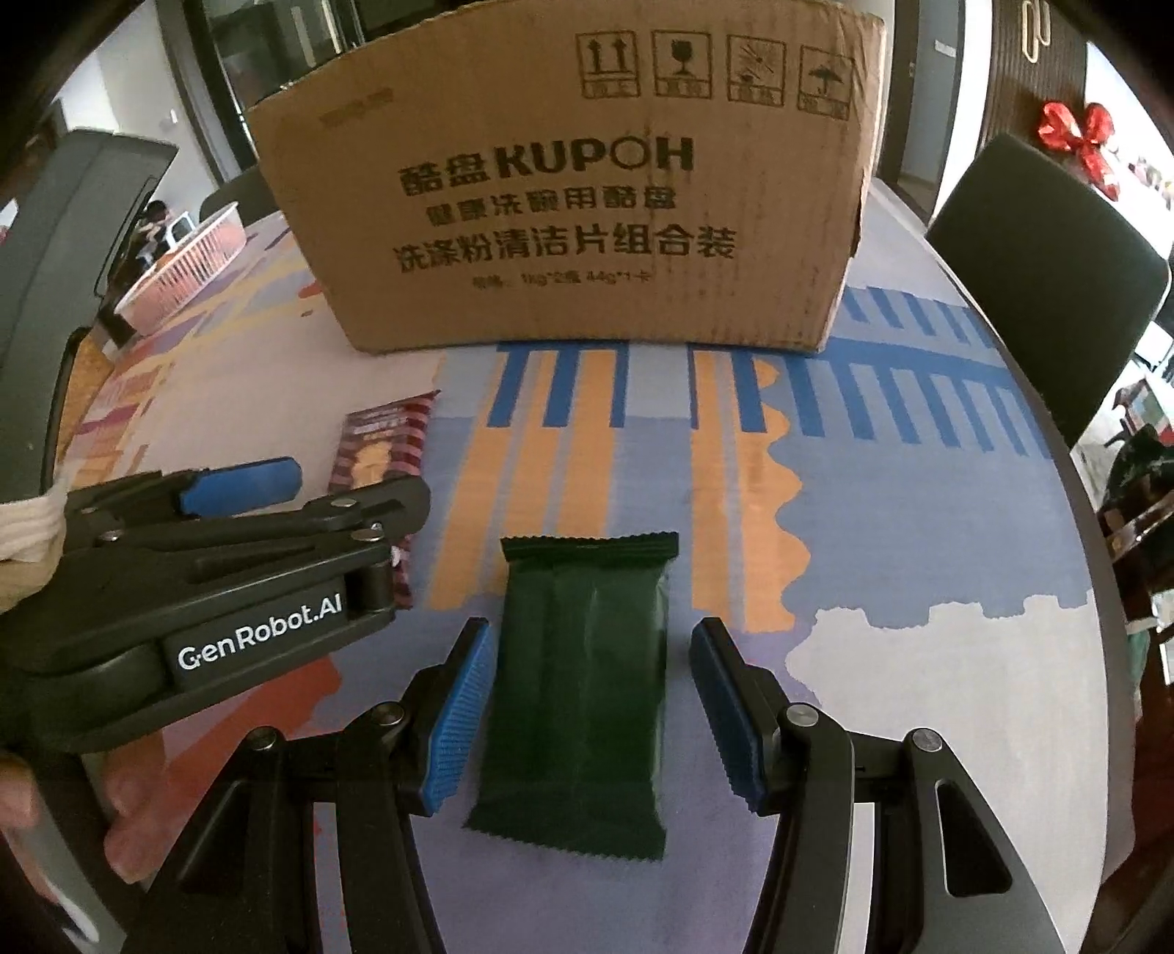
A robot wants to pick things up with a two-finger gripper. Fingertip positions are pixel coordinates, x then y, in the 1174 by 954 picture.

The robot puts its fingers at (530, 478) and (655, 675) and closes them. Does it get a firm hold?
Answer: No

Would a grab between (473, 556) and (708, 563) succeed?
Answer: Yes

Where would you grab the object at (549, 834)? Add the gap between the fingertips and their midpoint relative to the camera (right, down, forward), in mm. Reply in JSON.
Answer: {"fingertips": [[471, 688], [704, 696]], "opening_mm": 66, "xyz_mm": [-3, 53, 118]}

